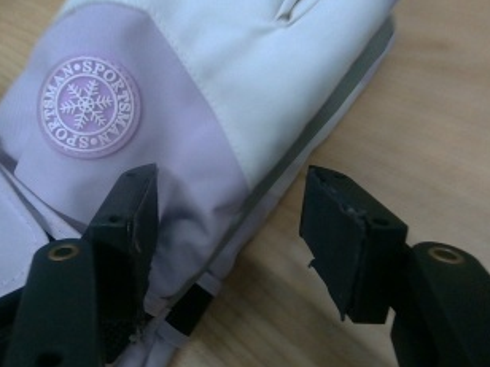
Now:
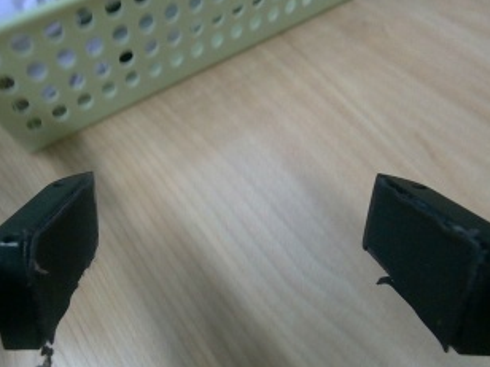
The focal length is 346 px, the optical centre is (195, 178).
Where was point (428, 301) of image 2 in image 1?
on the gripper
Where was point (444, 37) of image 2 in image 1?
out of view
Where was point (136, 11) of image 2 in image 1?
out of view
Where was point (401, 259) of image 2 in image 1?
on the gripper
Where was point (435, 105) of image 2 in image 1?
out of view
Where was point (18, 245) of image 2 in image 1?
on the gripper
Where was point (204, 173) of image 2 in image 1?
[7, 43]
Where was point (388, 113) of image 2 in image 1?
out of view
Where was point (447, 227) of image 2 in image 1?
on the gripper
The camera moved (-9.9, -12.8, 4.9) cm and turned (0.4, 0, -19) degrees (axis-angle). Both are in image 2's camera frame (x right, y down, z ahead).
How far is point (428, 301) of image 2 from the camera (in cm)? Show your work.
In image 1: it moves with the camera, so can't triangulate
Estimated depth ≈ 7.4 cm
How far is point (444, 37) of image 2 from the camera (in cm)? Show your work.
In image 1: out of view, so can't triangulate
Estimated depth ≈ 23.8 cm
